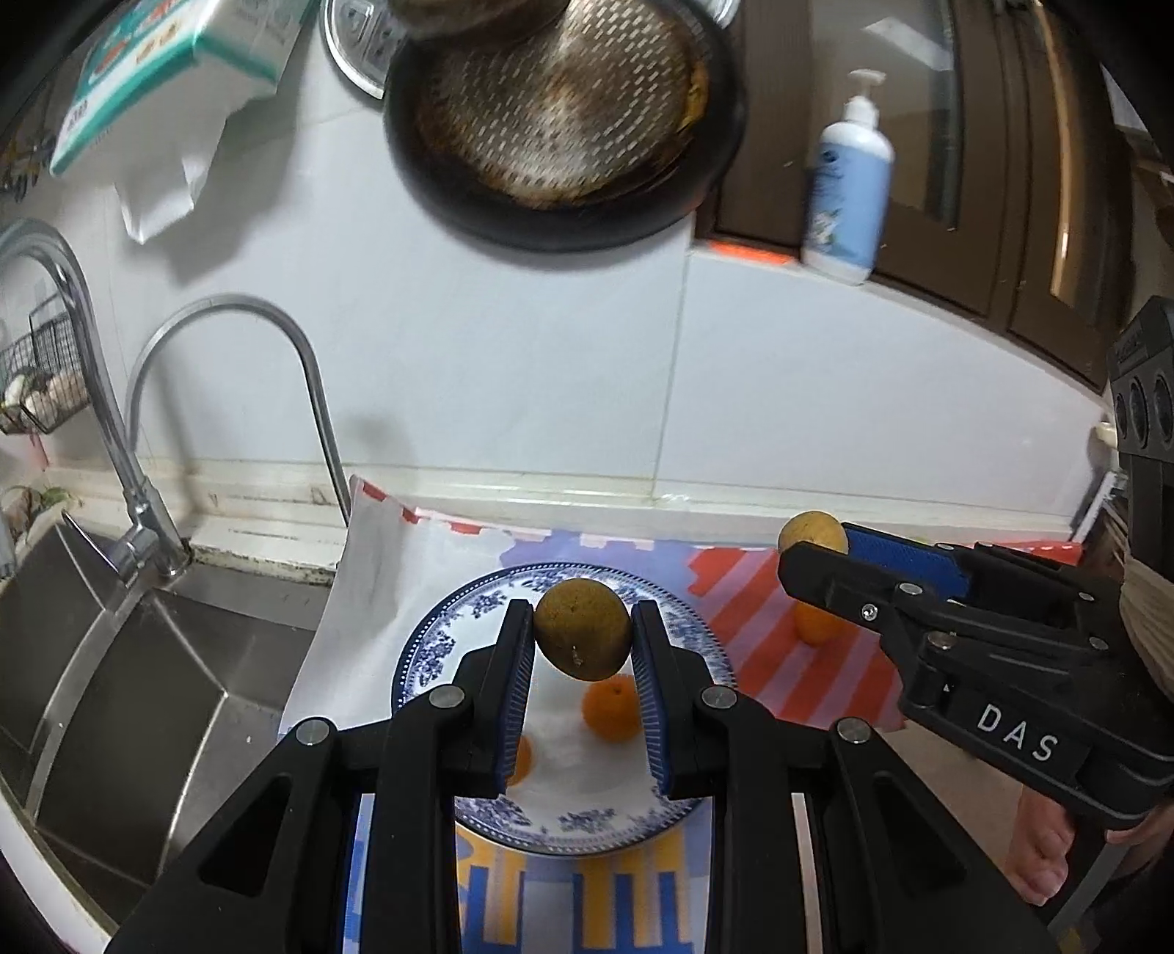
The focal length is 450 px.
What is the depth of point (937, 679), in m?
0.069
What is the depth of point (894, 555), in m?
0.126
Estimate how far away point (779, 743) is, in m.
0.063
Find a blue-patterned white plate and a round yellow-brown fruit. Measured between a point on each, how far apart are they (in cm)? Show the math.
Blue-patterned white plate: at (588, 796), depth ≈ 21.0 cm
Round yellow-brown fruit: at (580, 621), depth ≈ 10.9 cm
Offset in the image plane ≈ 13.4 cm
Depth offset = 21.0 - 10.9 = 10.1 cm
Total distance = √(offset in the image plane² + depth offset²) = √(13.4² + 10.1²) = 16.8 cm
